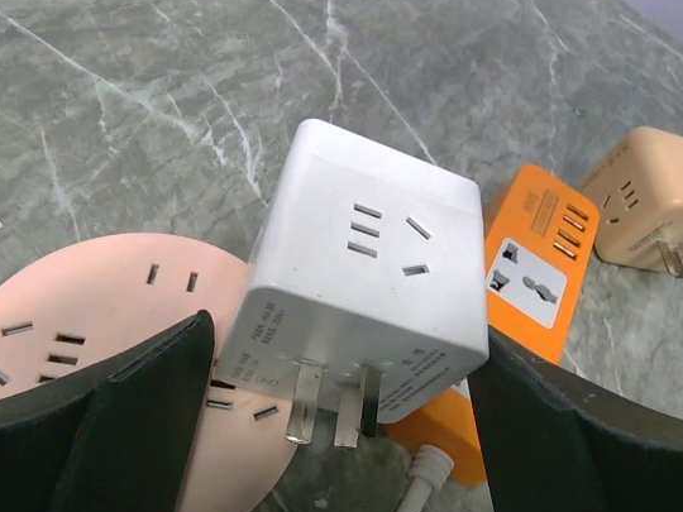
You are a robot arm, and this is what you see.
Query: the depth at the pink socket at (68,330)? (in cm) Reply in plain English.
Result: About 14.6 centimeters from the camera.
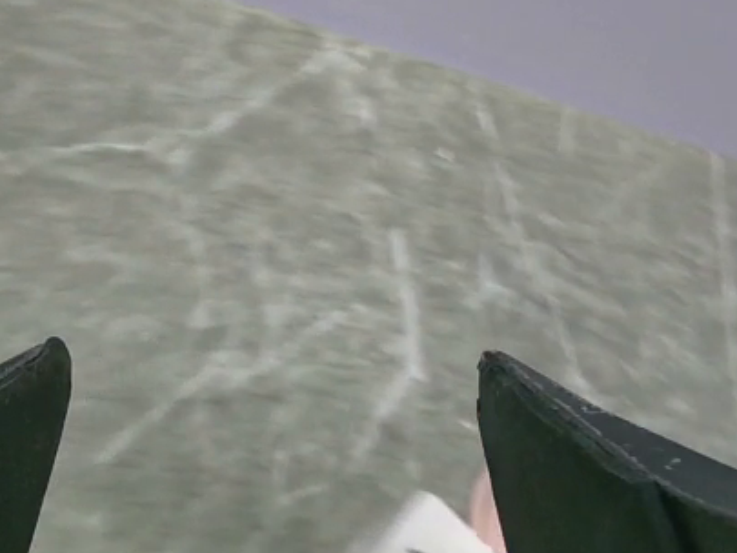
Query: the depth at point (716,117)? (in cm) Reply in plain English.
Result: About 62.2 centimeters from the camera.
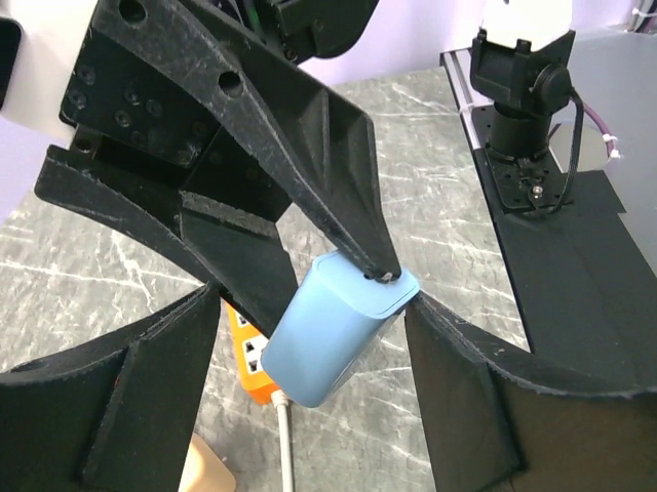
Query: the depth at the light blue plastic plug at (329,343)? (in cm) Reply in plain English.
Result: About 11.7 centimeters from the camera.
